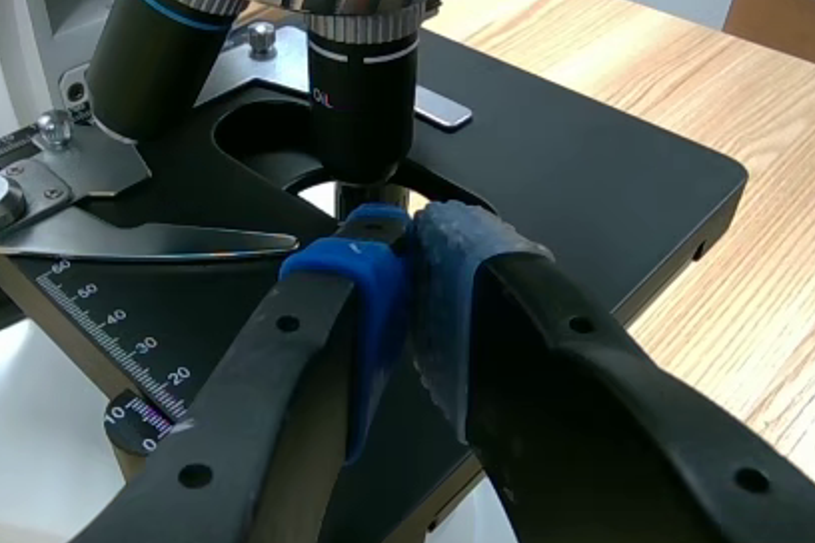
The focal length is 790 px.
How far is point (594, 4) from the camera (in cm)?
66.6
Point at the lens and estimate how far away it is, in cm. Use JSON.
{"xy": [364, 96], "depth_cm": 15.3}
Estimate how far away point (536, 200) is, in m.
0.172
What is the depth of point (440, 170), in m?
0.181
